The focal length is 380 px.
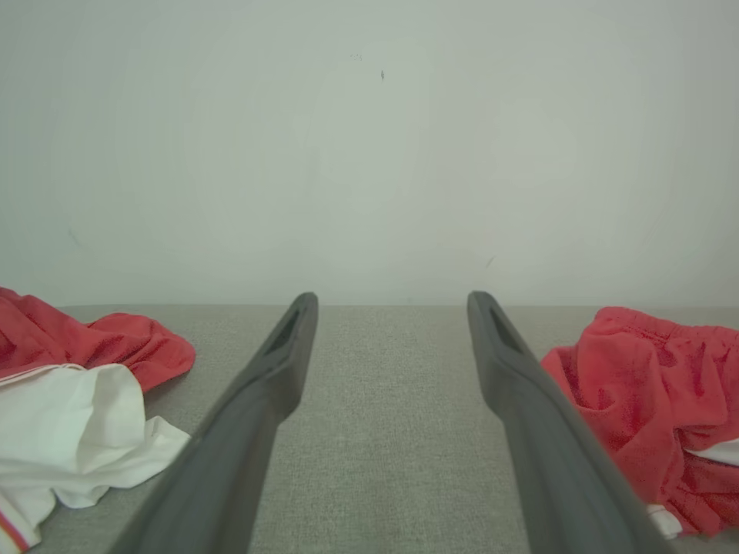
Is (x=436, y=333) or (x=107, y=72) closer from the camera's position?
(x=436, y=333)

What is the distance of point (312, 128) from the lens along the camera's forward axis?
0.485 m

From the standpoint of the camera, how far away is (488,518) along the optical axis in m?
0.188

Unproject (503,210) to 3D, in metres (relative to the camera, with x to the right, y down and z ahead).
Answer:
(0.197, -0.098, 0.540)

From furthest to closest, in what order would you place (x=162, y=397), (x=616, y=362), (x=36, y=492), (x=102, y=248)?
1. (x=102, y=248)
2. (x=162, y=397)
3. (x=616, y=362)
4. (x=36, y=492)

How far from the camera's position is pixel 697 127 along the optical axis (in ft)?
1.668

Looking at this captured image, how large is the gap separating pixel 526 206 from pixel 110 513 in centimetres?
55.7

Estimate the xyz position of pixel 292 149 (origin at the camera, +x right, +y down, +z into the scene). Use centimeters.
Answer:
(-9.9, -16.6, 49.3)

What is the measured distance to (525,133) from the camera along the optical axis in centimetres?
50.1

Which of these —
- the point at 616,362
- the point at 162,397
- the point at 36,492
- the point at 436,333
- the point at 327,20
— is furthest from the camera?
the point at 327,20

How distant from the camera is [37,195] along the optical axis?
0.492m

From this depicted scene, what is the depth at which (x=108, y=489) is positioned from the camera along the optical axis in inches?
7.80

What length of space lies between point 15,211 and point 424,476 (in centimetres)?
61.6

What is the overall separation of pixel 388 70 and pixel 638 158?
38.4 centimetres

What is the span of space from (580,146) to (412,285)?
311 millimetres

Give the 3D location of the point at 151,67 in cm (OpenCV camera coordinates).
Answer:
(-25.8, -24.9, 44.8)

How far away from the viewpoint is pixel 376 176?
20.17 inches

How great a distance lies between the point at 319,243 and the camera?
21.33 inches

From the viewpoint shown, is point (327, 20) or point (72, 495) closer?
point (72, 495)

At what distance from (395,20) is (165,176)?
1.141 ft

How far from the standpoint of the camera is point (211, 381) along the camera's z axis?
0.284m

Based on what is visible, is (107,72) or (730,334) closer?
(730,334)

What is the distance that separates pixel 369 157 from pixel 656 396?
41.9 centimetres
